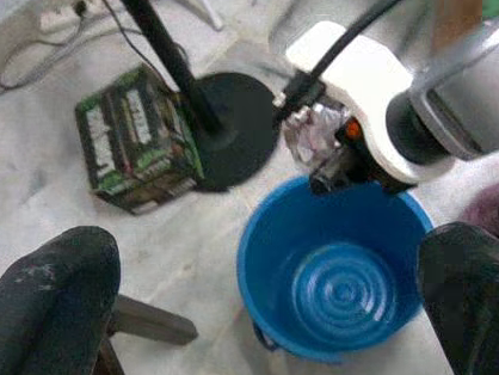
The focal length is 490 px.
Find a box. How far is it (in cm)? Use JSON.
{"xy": [142, 159], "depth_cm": 89.3}
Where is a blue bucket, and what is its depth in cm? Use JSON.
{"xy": [325, 262], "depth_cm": 87.5}
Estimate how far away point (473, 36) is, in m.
0.23
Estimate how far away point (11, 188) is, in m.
1.13
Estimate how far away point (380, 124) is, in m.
0.28
